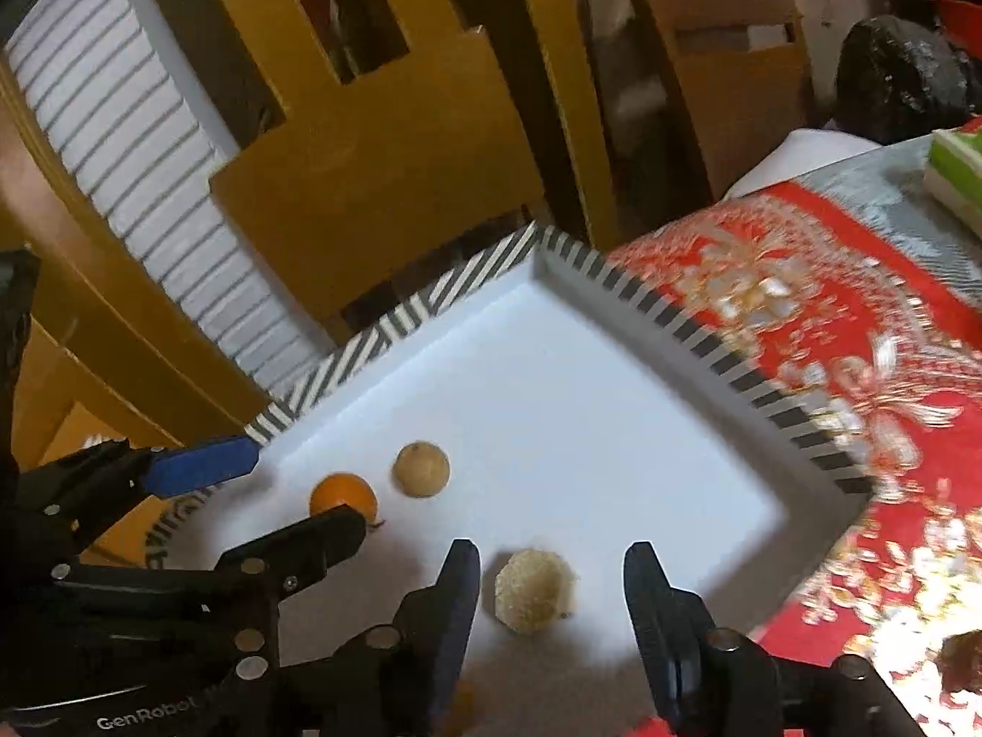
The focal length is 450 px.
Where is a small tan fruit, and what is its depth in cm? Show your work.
Location: (419, 472)
Edge pixels: (421, 441), (421, 497)
Apparent size = 497 - 441 = 56 px
Physical size: about 2.6 cm
Depth = focal length * physical size / apparent size = 450 * 2.6 / 56 = 20.9 cm
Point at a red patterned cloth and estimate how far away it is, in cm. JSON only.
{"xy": [902, 342], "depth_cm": 18.7}
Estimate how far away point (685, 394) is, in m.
0.20
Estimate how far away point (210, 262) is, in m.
0.45
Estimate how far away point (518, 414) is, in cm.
22.0
